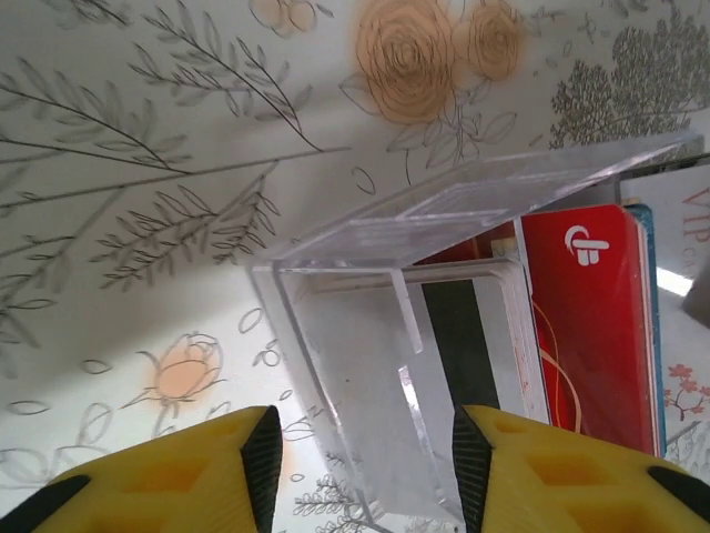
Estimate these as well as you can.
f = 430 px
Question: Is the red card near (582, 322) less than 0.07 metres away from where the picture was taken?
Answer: no

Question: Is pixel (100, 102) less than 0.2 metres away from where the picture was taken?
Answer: yes

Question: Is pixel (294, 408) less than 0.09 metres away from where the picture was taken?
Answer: no

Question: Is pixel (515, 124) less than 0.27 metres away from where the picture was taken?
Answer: yes

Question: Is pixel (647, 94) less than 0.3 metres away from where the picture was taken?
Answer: yes

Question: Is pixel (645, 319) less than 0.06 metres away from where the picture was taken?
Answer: no

